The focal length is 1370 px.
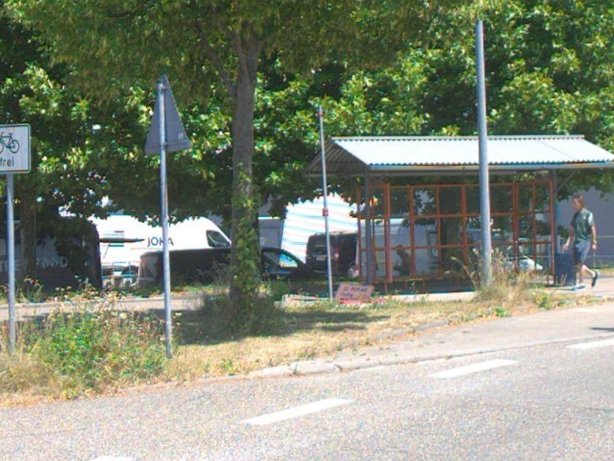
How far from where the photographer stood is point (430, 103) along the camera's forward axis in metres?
29.7

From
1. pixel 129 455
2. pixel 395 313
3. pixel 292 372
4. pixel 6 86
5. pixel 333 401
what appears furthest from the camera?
pixel 6 86

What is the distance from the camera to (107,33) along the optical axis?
52.6 feet

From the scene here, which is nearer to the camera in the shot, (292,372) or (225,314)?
(292,372)

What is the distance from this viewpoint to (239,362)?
1324cm

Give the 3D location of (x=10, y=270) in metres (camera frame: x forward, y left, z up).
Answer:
(30.07, 6.61, -0.85)

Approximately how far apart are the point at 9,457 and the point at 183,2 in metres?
8.18

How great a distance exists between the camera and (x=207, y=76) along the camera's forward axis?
1905cm

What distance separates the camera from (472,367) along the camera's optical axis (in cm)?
1342

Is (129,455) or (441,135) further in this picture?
(441,135)

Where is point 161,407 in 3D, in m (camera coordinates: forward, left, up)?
(11.02, 1.18, -1.37)

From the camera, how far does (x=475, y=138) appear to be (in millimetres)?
26534

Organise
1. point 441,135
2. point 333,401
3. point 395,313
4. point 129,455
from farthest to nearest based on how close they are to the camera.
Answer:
point 441,135, point 395,313, point 333,401, point 129,455

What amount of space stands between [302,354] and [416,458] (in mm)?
5279

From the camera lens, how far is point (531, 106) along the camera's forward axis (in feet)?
92.0

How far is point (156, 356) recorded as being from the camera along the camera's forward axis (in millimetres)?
12820

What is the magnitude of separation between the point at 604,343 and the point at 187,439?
7305 mm

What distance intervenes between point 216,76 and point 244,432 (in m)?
9.72

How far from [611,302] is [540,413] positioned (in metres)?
12.2

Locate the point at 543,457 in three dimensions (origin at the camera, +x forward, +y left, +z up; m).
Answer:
(8.86, -1.49, -1.37)

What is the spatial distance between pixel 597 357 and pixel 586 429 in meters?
4.42

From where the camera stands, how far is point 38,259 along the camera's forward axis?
27858mm

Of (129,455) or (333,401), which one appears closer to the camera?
(129,455)
